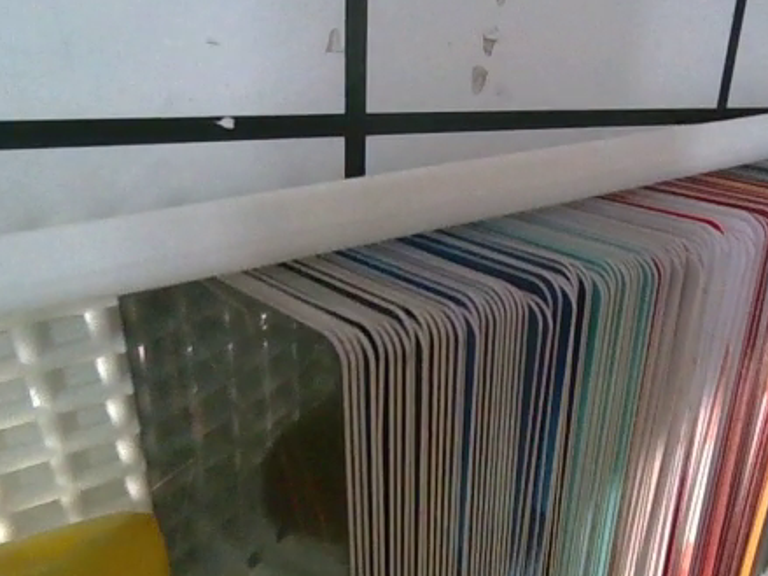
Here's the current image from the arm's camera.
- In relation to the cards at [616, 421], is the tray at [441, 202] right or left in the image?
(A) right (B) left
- B
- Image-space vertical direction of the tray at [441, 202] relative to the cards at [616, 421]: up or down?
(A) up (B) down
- A
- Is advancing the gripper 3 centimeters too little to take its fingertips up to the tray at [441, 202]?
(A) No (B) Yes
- A
